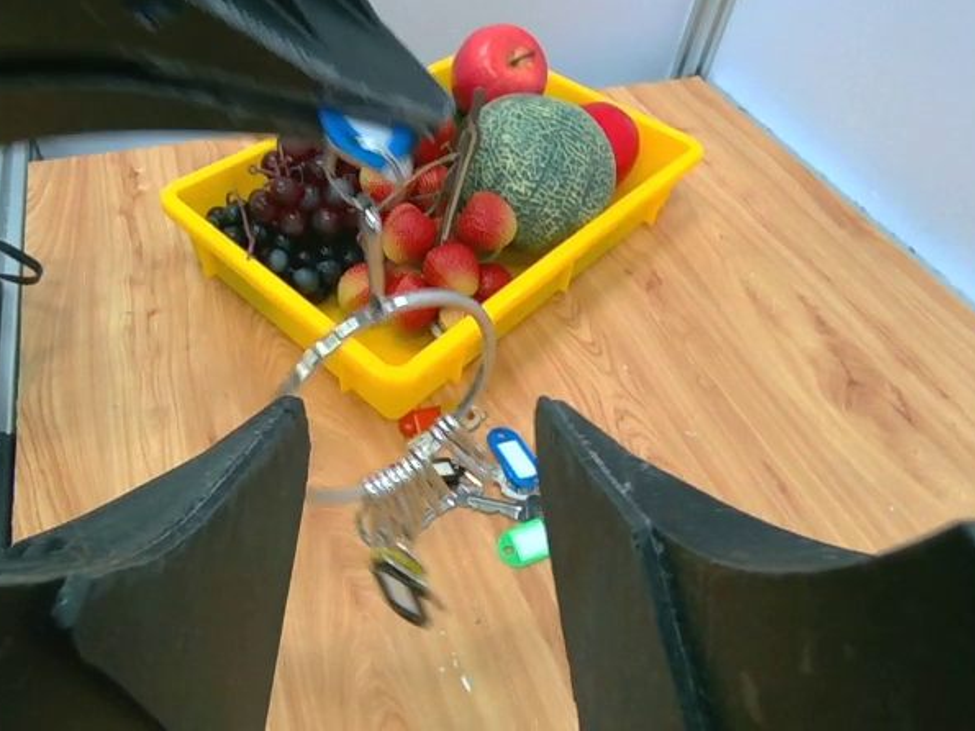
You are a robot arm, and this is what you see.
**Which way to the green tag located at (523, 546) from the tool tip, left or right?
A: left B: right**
B

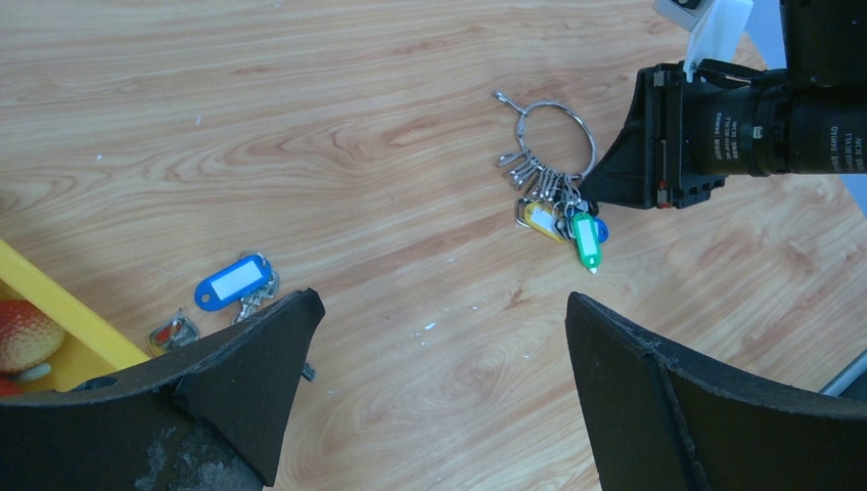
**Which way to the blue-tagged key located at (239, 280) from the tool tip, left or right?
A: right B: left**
B

